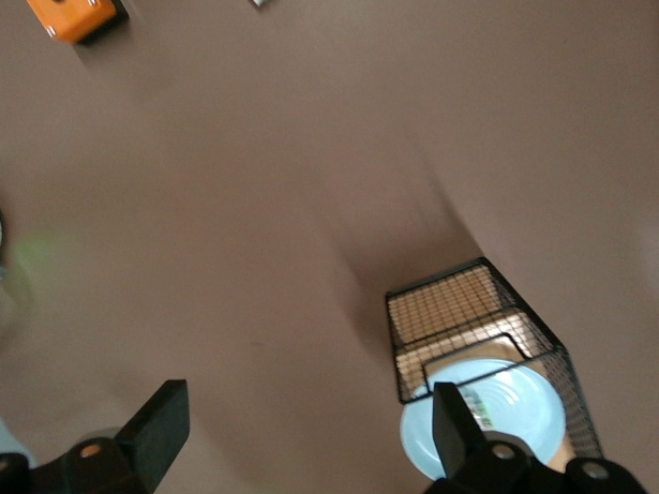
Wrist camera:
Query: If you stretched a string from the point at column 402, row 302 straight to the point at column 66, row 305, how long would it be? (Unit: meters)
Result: Straight line: 0.53 m.
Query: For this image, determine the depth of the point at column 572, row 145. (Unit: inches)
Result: I'd say 21 in.
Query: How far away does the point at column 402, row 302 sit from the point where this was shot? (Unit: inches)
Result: I'd say 23 in.
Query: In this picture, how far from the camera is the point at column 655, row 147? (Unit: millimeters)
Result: Roughly 536 mm from the viewpoint.
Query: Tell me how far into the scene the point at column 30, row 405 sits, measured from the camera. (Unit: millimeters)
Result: Around 735 mm.
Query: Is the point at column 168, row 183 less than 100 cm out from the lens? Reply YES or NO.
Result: YES.
